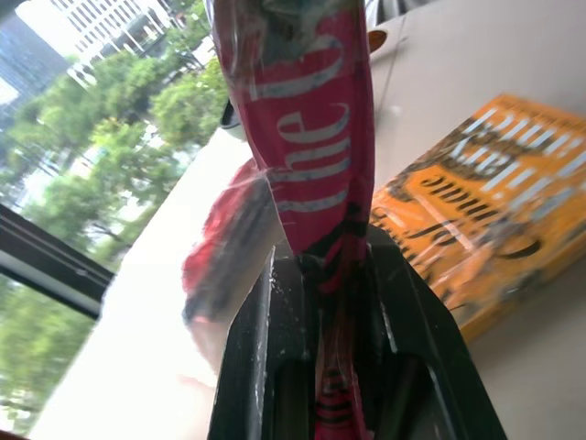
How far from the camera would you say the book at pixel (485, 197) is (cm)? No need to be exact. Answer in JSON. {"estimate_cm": 23}
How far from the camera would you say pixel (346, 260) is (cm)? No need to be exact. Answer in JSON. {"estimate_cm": 7}
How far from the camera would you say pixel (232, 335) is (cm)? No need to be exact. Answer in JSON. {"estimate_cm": 6}
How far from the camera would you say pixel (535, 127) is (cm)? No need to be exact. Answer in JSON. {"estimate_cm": 25}
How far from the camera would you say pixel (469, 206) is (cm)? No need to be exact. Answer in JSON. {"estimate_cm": 24}
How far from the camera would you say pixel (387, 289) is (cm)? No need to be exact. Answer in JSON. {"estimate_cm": 6}
